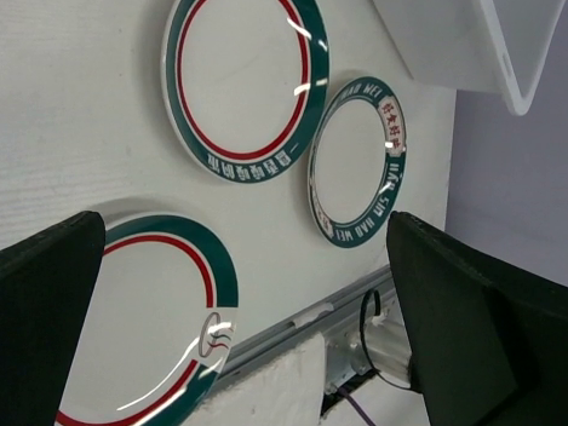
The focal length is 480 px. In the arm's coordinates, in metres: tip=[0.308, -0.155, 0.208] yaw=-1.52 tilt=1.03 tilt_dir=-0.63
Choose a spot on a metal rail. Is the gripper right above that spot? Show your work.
Metal rail: pixel (296, 326)
Where the gripper would land: (12, 159)
Offset right in the picture ~ 0.286 m
Offset up in the picture ~ -0.224 m
Picture right, in the arm's axes = (cos(yaw), sin(yaw)) = (cos(-1.52), sin(-1.52)) = (0.051, -0.999)
Picture up, in the arm's axes = (-sin(yaw), cos(yaw)) = (0.999, 0.051)
Move = offset right * picture right + offset up * picture up = 0.286 * (0.051, -0.999) + (-0.224) * (0.999, 0.051) = (-0.209, -0.297) m
Target = tip + move = (0.308, -0.155) + (-0.209, -0.297) = (0.099, -0.452) m
Length of the move = sqrt((-0.209)**2 + (-0.297)**2) = 0.363 m
Lined up (within 0.02 m)? 0.363 >= 0.02, so no
